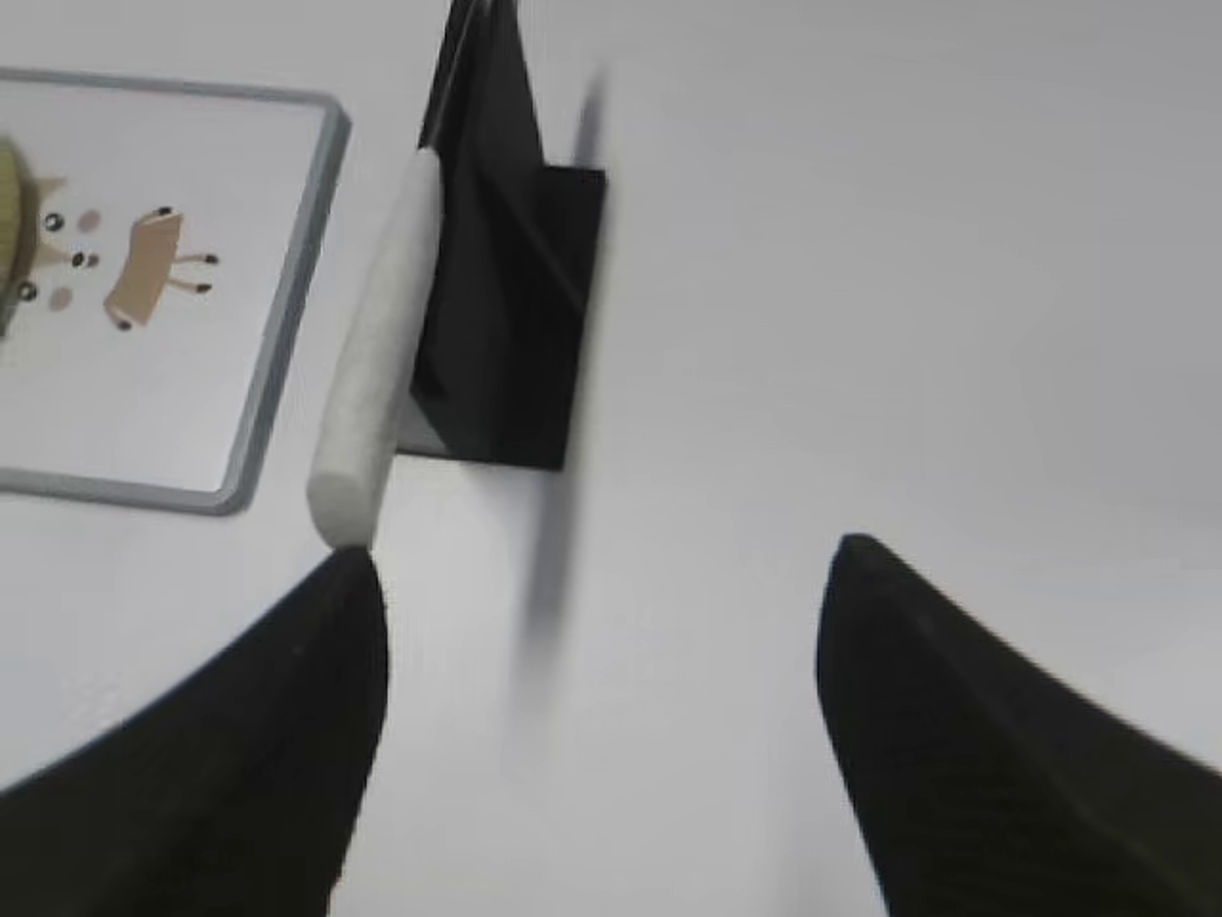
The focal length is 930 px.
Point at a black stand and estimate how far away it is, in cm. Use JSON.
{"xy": [499, 354], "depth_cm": 38.3}
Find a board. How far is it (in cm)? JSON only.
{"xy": [167, 214], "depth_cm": 44.6}
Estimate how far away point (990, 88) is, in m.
0.46
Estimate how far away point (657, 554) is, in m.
0.38
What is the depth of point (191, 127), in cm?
46.4
